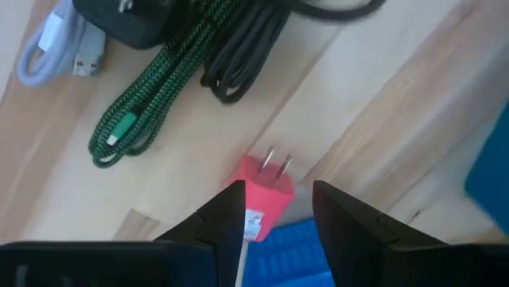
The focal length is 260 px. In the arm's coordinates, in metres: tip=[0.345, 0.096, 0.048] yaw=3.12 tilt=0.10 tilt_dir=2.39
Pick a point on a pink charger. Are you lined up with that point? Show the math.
Pink charger: at (269, 186)
Spot straight below the gripper: (265, 135)
Gap right in the image: about 0.000 m
Gap up in the image: about -0.021 m
Image right, in the arm's axes = (cos(yaw), sin(yaw)) = (cos(3.12), sin(3.12)) = (-1.000, 0.022)
Image up, in the arm's axes = (-sin(yaw), cos(yaw)) = (-0.022, -1.000)
Move = gap right * image right + gap up * image up = 0.000 * (-1.000, 0.022) + (-0.021) * (-0.022, -1.000) = (0.000, 0.021) m
Goal = tip + move = (0.345, 0.096) + (0.000, 0.021) = (0.345, 0.117) m
Length of the move = sqrt(0.000^2 + 0.021^2) = 0.021 m
Lined up (within 0.02 m)? 0.021 >= 0.02, so no
